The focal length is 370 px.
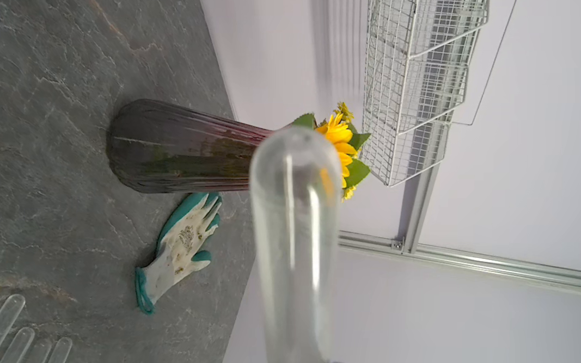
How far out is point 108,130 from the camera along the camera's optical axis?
0.39m

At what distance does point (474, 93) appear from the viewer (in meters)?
0.57

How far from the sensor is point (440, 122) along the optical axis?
0.61 m

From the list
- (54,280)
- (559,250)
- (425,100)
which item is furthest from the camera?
(559,250)

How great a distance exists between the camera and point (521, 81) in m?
0.54

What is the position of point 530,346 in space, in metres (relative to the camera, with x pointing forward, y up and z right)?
(0.819, -0.343, 0.532)

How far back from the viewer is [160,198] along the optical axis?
49.9 centimetres

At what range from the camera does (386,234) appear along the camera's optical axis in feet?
3.12

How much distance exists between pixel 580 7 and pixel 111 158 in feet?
1.88

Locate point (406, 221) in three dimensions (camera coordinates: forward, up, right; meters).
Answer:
(0.892, -0.092, 0.281)

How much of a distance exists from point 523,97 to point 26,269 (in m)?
0.65

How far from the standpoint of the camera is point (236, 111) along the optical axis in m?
0.74

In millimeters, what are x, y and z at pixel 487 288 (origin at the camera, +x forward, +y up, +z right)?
(896, -243, 478)

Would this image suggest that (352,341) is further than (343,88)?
Yes

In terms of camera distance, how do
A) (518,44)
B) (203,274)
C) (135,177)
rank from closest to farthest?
(135,177) < (518,44) < (203,274)

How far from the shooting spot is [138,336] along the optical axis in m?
0.48

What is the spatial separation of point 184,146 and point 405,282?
2.362ft

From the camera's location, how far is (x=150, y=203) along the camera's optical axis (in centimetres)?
47.7

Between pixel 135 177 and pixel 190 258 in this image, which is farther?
pixel 190 258

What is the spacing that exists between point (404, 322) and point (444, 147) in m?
0.43

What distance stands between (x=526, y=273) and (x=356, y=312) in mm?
414

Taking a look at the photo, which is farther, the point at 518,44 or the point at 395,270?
the point at 395,270

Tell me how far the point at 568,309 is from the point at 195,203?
2.887 ft
